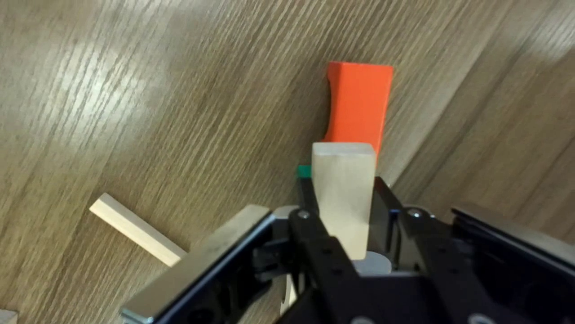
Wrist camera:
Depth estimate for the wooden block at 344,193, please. approx. 15.9 centimeters
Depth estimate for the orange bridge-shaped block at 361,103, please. approx. 18.1 centimeters
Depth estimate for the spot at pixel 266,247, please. approx. 11.5 centimeters
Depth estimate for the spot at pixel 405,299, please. approx. 8.7 centimeters
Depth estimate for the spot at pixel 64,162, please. approx. 20.5 centimeters
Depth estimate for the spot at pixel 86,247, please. approx. 22.2 centimeters
